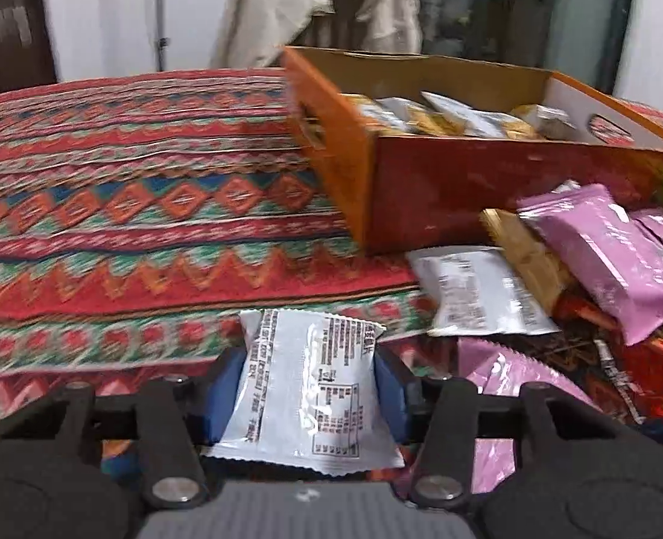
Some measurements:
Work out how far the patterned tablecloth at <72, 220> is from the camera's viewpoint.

24.6 cm

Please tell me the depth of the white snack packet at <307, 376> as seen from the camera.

13.7 cm

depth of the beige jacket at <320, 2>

107.1 cm

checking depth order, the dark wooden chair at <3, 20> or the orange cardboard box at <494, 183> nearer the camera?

The orange cardboard box

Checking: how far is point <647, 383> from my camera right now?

16.2 cm

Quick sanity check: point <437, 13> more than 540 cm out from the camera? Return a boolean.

False

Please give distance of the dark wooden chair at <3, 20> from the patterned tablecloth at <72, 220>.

70.9 cm

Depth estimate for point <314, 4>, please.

107.0 cm

